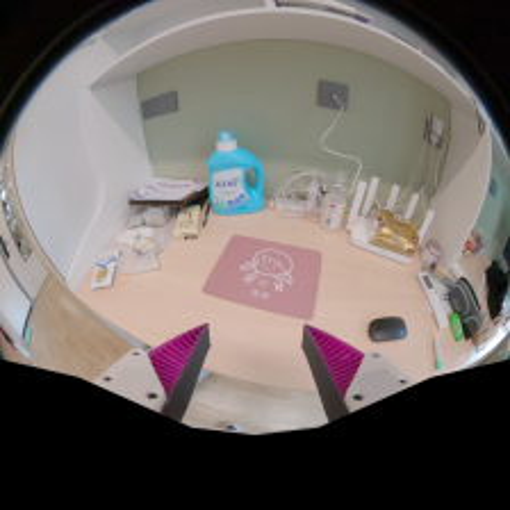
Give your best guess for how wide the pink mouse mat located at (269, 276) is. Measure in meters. 0.263 meters
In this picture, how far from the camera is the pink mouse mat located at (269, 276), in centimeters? 48.2 centimeters
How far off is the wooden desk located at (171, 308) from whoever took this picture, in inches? 16.7 inches
